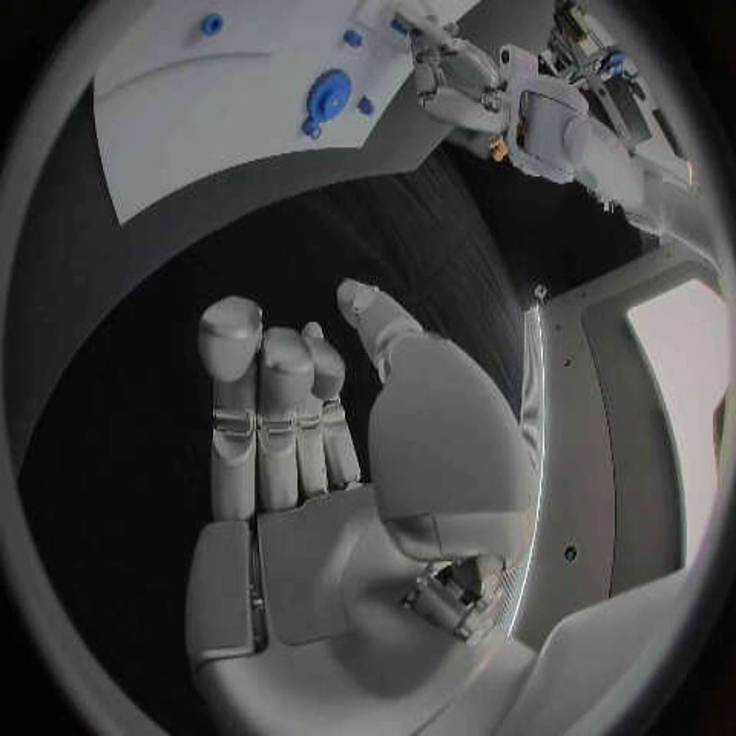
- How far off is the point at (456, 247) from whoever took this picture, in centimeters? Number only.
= 134.3
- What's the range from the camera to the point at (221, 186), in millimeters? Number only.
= 178
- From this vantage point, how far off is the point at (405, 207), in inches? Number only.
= 42.4
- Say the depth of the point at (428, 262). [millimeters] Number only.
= 1089
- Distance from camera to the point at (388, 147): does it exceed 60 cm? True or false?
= false
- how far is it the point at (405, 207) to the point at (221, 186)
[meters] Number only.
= 1.157
